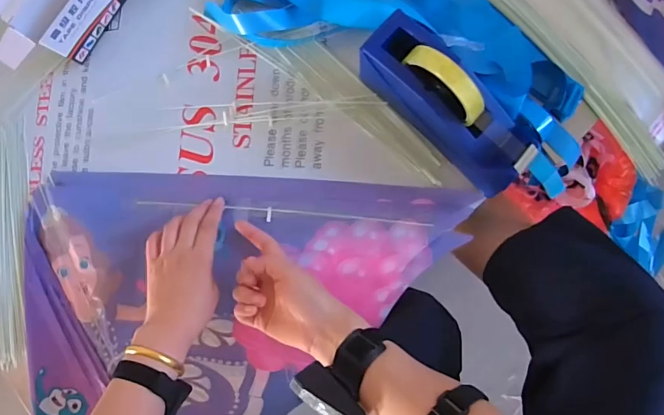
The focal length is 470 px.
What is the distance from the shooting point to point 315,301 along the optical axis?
0.45 m

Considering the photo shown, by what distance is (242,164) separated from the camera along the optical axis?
553 mm

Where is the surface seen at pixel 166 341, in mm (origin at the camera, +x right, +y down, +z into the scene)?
(-162, 134, 435)

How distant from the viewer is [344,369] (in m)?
0.41

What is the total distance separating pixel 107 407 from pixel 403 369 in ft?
0.88

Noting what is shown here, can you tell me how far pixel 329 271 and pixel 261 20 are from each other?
0.31 m

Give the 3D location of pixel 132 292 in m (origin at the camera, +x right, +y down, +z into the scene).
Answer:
(-0.248, 0.106, 0.547)

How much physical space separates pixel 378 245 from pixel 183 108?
0.29 m

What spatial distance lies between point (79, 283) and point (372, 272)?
1.230 ft

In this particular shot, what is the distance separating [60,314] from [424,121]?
520mm

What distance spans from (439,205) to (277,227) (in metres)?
0.19

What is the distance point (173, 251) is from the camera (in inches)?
19.30

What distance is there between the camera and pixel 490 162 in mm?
465

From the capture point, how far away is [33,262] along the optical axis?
1.820 ft

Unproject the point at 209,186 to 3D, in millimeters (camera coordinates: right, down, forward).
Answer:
(-146, -26, 556)

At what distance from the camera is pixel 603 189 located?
0.83 metres

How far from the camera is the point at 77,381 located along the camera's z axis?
0.54m

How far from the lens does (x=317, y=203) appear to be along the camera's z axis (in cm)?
53.9
